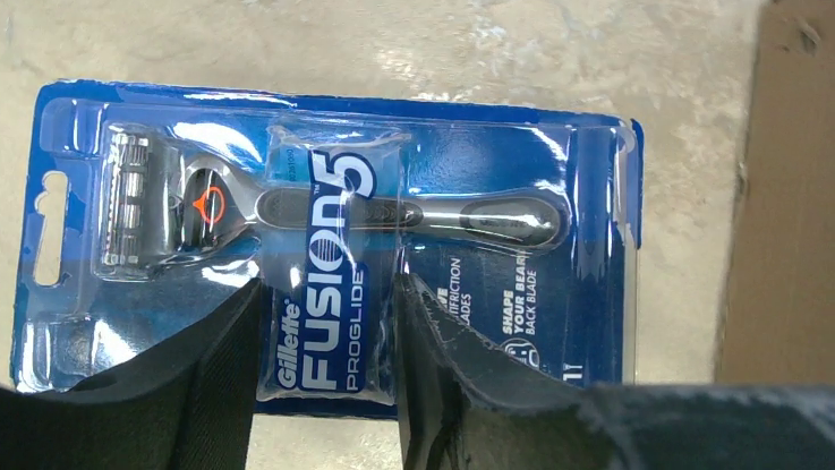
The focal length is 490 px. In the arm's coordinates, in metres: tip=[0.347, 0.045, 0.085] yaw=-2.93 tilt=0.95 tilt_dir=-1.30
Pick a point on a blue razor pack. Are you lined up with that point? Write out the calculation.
Blue razor pack: pixel (316, 193)
Where the gripper would land if it went straight down: (335, 282)
Gap right in the picture ~ -0.004 m
Gap up in the picture ~ 0.025 m
Picture right, in the arm's axes = (cos(yaw), sin(yaw)) = (cos(-2.93), sin(-2.93)) = (-0.978, -0.210)
Picture up, in the arm's axes = (-sin(yaw), cos(yaw)) = (0.210, -0.978)
Move = gap right * picture right + gap up * picture up = -0.004 * (-0.978, -0.210) + 0.025 * (0.210, -0.978) = (0.009, -0.024) m
Goal = tip + move = (0.347, 0.045) + (0.009, -0.024) = (0.356, 0.021) m
Length of the move = sqrt(0.009**2 + (-0.024)**2) = 0.026 m
Lined up (within 0.02 m)? 0.026 >= 0.02, so no
